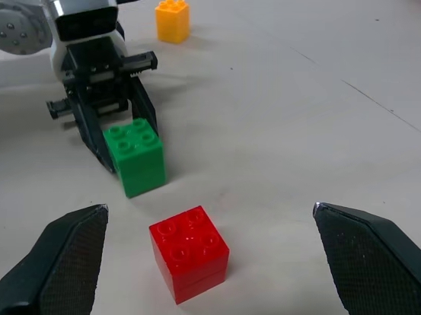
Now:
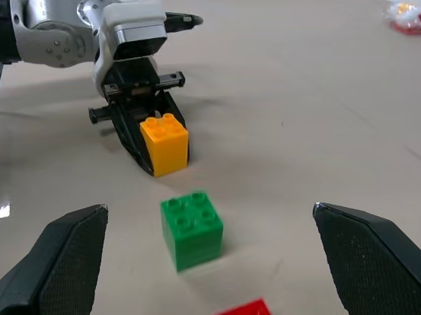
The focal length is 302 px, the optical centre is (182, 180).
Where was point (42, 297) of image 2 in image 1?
on the gripper
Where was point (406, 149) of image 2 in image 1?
[351, 84]
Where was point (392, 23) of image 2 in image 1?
out of view
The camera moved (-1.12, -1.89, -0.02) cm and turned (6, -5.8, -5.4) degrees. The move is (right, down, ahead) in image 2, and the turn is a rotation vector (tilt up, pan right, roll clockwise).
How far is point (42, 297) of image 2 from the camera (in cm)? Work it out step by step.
Same point in image 1: it moves with the camera, so can't triangulate
Depth ≈ 5.8 cm
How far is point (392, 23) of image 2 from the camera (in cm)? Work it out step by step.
Same point in image 1: out of view, so can't triangulate
Depth ≈ 55.8 cm
